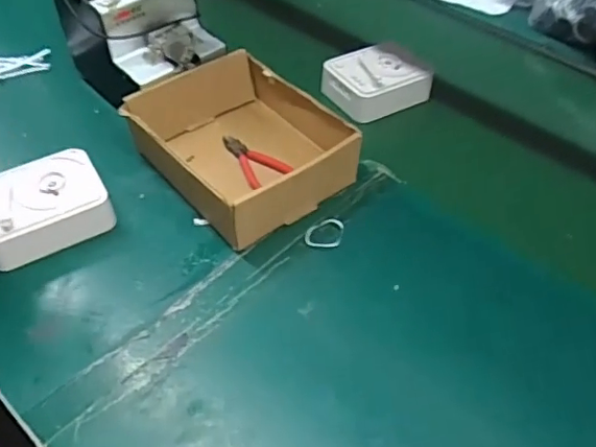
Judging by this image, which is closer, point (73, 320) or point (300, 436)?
point (300, 436)

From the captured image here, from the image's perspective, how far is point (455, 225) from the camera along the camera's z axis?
0.625 metres

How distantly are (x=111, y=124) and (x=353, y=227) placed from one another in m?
0.339

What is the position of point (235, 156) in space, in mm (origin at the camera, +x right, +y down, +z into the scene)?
(-73, -79, 687)

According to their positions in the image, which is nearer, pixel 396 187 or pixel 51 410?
pixel 51 410

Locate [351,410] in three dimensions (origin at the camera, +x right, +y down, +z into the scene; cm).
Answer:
(4.5, 15.7, 49.3)

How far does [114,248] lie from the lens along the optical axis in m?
0.610

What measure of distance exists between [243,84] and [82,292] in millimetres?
325

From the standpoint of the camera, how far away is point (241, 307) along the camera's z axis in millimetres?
556

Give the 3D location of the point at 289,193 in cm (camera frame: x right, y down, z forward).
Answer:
(-0.8, -3.0, 59.2)

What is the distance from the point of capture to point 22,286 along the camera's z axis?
1.900 ft

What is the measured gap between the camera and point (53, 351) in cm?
53.2

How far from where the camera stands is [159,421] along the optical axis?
483 mm

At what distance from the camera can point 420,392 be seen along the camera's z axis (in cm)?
50.9

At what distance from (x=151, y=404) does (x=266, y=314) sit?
0.128 meters

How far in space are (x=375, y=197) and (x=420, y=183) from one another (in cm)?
25.7

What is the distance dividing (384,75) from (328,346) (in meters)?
0.380

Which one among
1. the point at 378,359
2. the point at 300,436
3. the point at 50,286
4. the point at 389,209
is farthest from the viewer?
the point at 389,209

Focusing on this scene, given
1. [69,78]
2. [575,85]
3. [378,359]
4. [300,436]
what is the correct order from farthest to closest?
[575,85], [69,78], [378,359], [300,436]

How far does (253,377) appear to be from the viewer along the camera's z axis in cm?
50.8

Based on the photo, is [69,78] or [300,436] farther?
[69,78]

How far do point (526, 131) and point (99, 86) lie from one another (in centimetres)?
56.3

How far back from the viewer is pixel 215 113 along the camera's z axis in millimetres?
746
